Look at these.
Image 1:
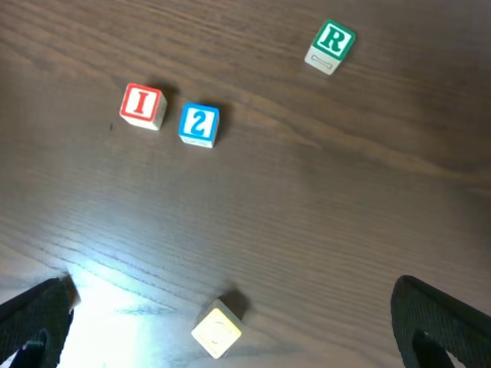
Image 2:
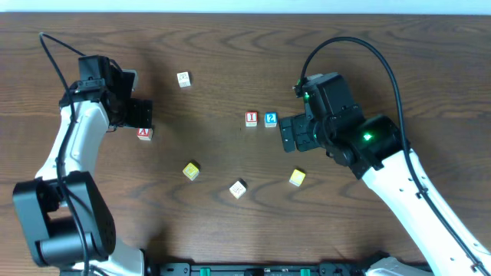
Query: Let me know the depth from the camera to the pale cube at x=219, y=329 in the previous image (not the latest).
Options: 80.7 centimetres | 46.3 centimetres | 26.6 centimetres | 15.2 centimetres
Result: 26.6 centimetres
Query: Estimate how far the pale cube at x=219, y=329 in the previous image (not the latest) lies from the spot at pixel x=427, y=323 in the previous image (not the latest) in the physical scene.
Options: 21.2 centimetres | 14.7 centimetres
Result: 21.2 centimetres
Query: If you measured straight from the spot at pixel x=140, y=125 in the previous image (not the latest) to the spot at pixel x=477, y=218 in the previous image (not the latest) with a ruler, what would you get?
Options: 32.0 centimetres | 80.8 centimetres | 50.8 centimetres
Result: 32.0 centimetres
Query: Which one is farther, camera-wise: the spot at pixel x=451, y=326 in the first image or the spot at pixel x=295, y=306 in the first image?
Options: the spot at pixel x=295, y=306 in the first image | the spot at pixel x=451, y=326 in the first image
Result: the spot at pixel x=295, y=306 in the first image
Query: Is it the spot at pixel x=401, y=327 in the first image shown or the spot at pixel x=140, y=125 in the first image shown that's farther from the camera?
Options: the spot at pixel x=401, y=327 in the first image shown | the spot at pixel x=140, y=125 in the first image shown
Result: the spot at pixel x=140, y=125 in the first image shown
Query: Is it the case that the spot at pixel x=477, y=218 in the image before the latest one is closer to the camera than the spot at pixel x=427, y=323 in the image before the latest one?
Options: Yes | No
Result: No
